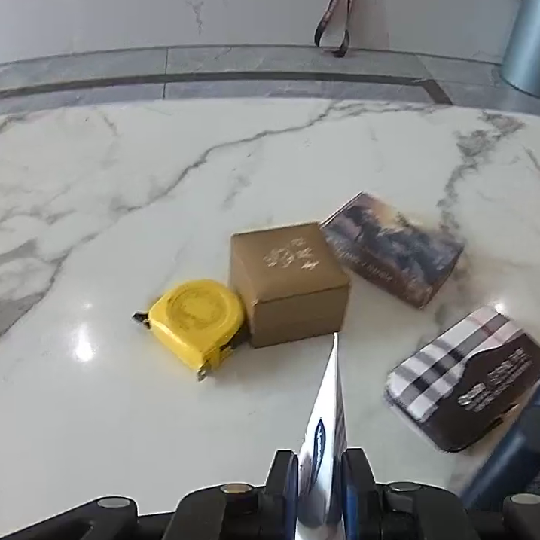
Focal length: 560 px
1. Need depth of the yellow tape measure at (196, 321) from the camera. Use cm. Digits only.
31.8
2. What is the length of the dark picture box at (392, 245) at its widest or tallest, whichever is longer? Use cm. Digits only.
9.2
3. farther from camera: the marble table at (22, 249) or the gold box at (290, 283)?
marble table
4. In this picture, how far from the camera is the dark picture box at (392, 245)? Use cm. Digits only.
37.8
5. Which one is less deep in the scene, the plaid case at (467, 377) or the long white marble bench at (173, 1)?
plaid case
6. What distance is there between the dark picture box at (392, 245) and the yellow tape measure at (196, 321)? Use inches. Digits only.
5.6
